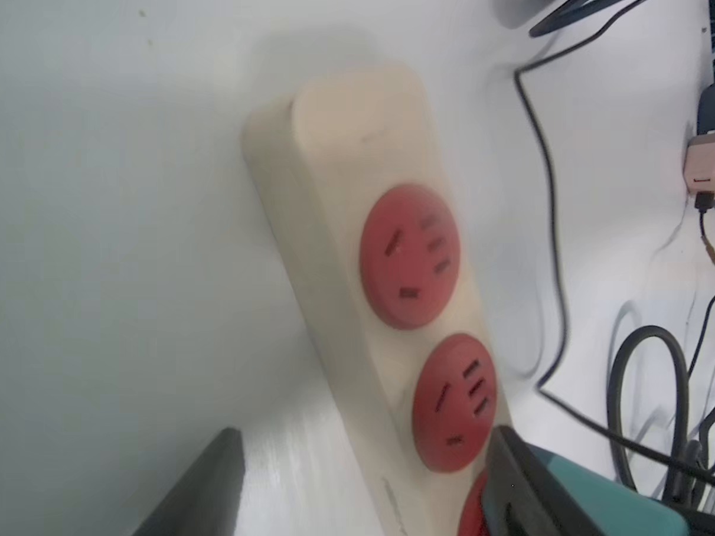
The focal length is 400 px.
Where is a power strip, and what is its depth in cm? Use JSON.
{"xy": [339, 149], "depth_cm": 9.3}
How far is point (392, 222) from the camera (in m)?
0.10
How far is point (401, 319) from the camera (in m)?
0.10
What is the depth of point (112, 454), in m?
0.09
